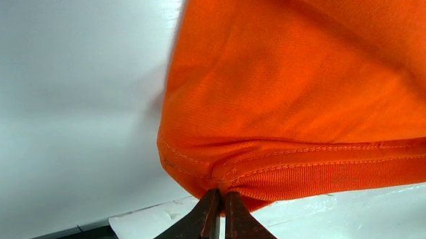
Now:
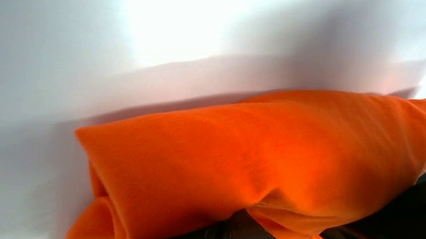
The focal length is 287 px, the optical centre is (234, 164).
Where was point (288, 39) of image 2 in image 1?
out of view
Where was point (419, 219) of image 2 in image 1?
out of view
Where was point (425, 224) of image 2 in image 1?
out of view
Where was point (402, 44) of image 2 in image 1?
out of view
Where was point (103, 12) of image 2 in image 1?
out of view
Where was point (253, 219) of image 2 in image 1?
on the gripper
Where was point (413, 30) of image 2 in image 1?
out of view
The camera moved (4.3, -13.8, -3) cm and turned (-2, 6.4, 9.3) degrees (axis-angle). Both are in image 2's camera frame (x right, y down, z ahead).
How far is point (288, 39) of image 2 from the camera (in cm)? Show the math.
Same point in image 1: out of view, so can't triangulate
Estimated depth ≈ 10.8 cm
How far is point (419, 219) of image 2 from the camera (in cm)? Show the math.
Same point in image 1: out of view, so can't triangulate
Estimated depth ≈ 12.9 cm
